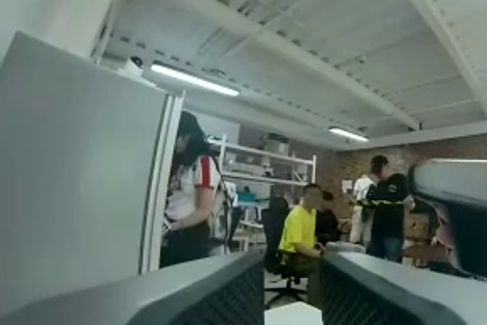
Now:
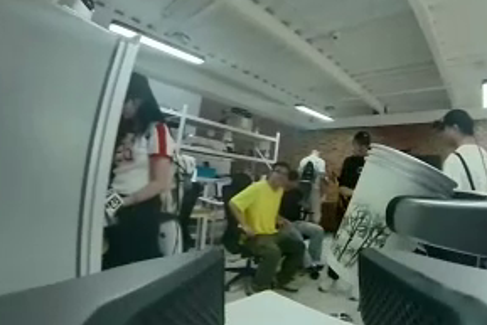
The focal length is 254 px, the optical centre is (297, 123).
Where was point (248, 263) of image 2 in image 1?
[288, 284]
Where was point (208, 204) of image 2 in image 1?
[249, 227]
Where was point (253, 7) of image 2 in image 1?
[281, 40]
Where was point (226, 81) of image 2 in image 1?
[262, 109]
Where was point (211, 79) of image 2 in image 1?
[248, 109]
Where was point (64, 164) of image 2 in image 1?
[129, 195]
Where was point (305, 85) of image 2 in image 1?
[338, 108]
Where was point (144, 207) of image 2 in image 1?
[191, 232]
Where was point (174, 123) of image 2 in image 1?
[216, 152]
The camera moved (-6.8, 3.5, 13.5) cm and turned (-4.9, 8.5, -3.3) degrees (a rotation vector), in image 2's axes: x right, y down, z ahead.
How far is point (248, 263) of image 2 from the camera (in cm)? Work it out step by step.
Same point in image 1: (288, 284)
Lens distortion: too large to triangulate
Estimated depth: about 247.2 cm
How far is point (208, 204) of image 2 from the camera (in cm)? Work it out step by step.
Same point in image 1: (249, 227)
Lens distortion: too large to triangulate
Estimated depth: about 330.5 cm
